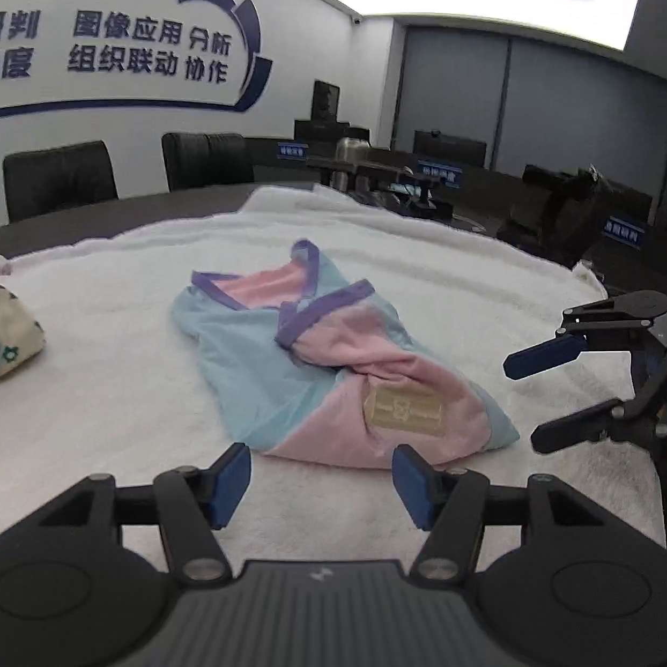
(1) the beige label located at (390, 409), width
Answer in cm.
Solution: Approximately 2.1 cm.
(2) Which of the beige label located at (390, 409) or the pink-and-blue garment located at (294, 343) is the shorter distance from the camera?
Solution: It's the beige label.
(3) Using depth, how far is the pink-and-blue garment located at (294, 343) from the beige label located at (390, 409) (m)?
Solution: I'd say 0.067 m.
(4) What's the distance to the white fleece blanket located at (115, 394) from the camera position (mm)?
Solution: About 222 mm.
